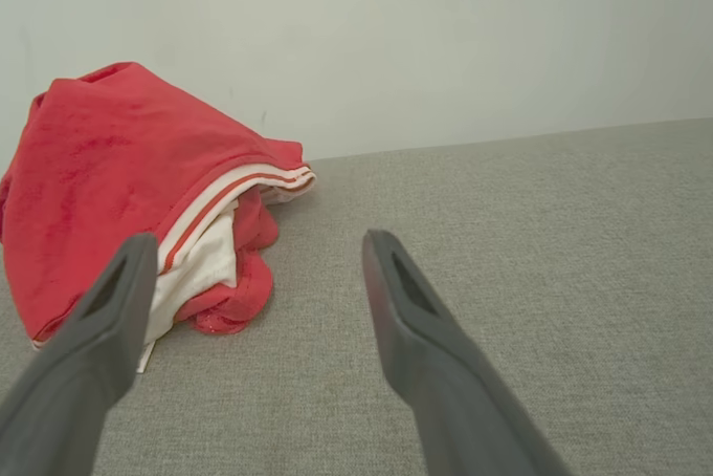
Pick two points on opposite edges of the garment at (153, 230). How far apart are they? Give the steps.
True size ≈ 14.6 cm
Edge pixels: (7, 171), (270, 278)
Apparent size = √((270 - 7)² + (278 - 171)²) = 284 px
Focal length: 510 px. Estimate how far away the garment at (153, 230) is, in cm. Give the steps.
Depth = focal length × true size / apparent size = 510 × 14.6 / 284 = 26.2 cm
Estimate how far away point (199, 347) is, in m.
0.264
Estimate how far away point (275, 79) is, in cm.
60.1
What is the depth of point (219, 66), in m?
0.601
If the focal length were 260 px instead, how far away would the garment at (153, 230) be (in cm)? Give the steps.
Depth = focal length × true size / apparent size = 260 × 14.6 / 284 = 13.4 cm
